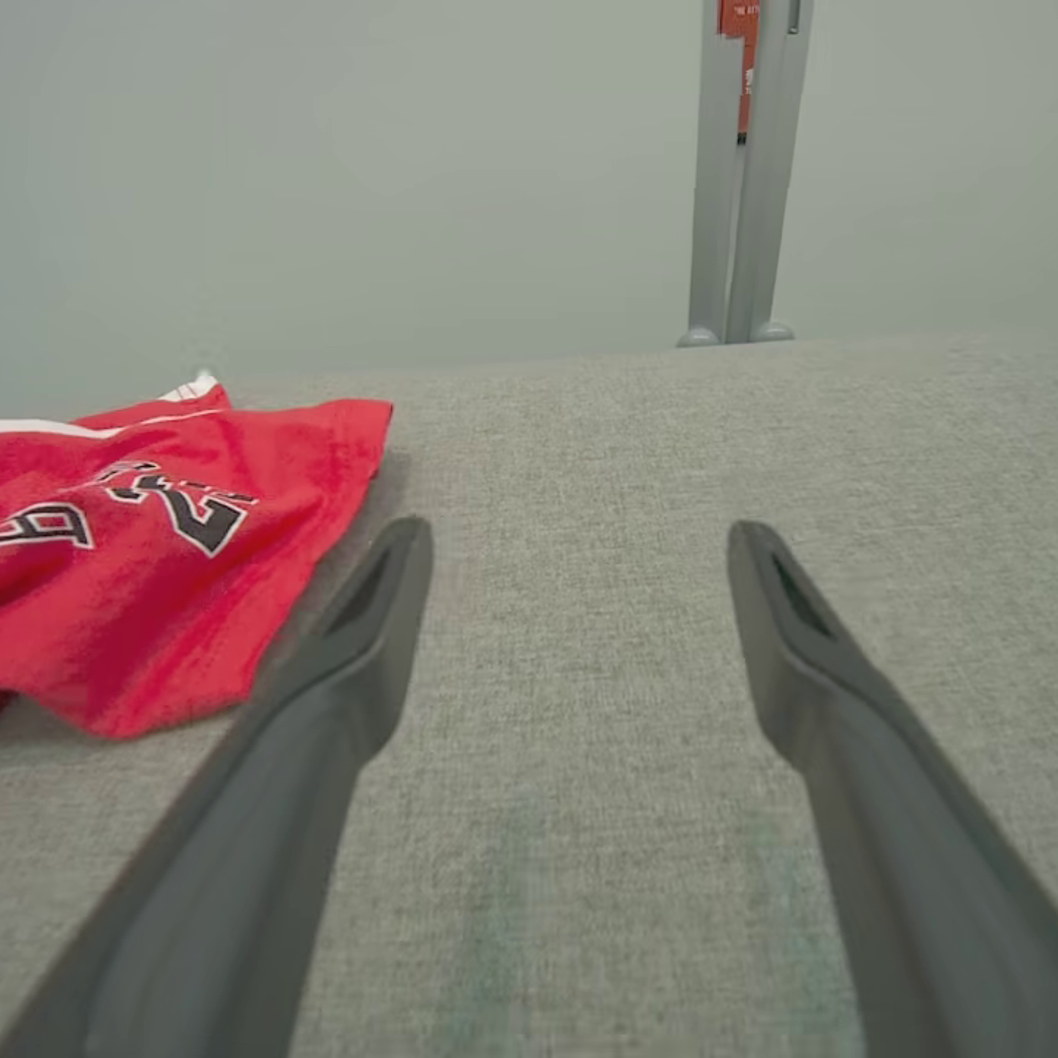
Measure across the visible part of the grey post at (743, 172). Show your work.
Real span ≈ 7.7 cm
Edge pixels: (696, 169), (789, 176)
Apparent span = √((789 - 696)² + (176 - 169)²) = 93 px
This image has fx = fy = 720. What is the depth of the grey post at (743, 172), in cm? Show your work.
Depth = focal length · real span / apparent span = 720 · 7.7 / 93 = 59.6 cm
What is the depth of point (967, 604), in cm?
18.0
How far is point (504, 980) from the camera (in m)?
0.121
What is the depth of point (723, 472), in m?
0.234
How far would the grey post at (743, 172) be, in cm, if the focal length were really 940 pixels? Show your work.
Depth = focal length · real span / apparent span = 940 · 7.7 / 93 = 77.8 cm
